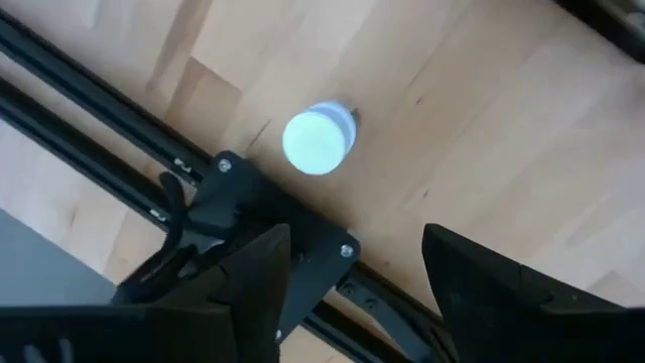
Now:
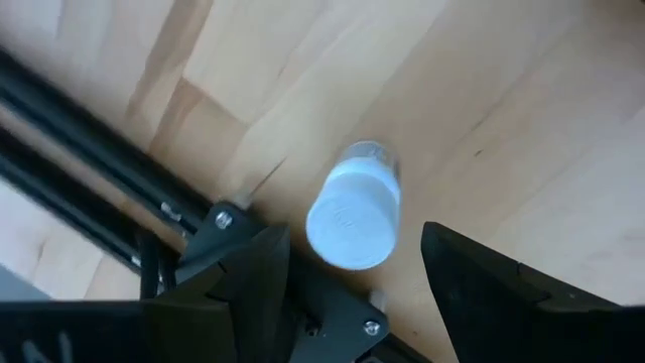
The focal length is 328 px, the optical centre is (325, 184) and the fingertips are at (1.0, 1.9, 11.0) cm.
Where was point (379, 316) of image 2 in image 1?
[353, 242]
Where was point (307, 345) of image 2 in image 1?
[297, 271]
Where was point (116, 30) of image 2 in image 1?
[138, 23]
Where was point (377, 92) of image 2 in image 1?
[336, 62]
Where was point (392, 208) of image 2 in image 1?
[347, 131]
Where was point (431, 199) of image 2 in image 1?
[385, 139]
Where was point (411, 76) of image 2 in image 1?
[360, 47]
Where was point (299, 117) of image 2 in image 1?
[279, 84]
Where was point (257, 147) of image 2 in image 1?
[249, 111]
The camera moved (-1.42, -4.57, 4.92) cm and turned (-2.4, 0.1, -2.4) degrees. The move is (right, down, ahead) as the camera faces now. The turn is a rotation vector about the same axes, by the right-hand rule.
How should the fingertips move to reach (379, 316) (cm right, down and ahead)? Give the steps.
Match in image 1: (353, 242)
Lens distortion: small
With the camera's turn undone = (353, 242) rotated by (2.4, -0.1, 2.4) degrees = (350, 229)
Disparity in y = 229 - 316 = -87 px
Pixels from centre = 229 - 184 = 45 px
Depth = (focal length * move down - pixels from centre * move ahead) / disparity = (328 * (-4.57) - 45 * 4.92) / (-87) = (-1498.96 - 221.4) / (-87) = -1720.36 / (-87) = 19.8 cm
Right of the camera = (x - centre x) * depth / focal length = (379 - 325) * 19.8 / 328 = 3.3 cm
Down from the camera = (y - centre y) * depth / focal length = (316 - 184) * 19.8 / 328 = 8.0 cm
From the fingertips = (right, down, depth) - fingertips = (3.3, 8.0, 19.8) - (1.0, 1.9, 11.0) = (2.3, 6.1, 8.8) cm
Between the fingers? no
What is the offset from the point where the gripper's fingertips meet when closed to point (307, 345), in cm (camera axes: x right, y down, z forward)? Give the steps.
Match in image 1: (297, 271)
Lens distortion: small
With the camera's turn undone = (297, 271) rotated by (2.4, -0.1, 2.4) degrees = (293, 255)
Disparity in y = 255 - 345 = -90 px
Pixels from centre = 255 - 184 = 71 px
Depth = (focal length * move down - pixels from centre * move ahead) / disparity = (328 * (-4.57) - 71 * 4.92) / (-90) = (-1498.96 - 349.32) / (-90) = -1848.28 / (-90) = 20.5 cm
Right of the camera = (x - centre x) * depth / focal length = (307 - 325) * 20.5 / 328 = -1.1 cm
Down from the camera = (y - centre y) * depth / focal length = (345 - 184) * 20.5 / 328 = 10.1 cm
From the fingertips = (right, down, depth) - fingertips = (-1.1, 10.1, 20.5) - (1.0, 1.9, 11.0) = (-2.1, 8.2, 9.5) cm
Between the fingers? no
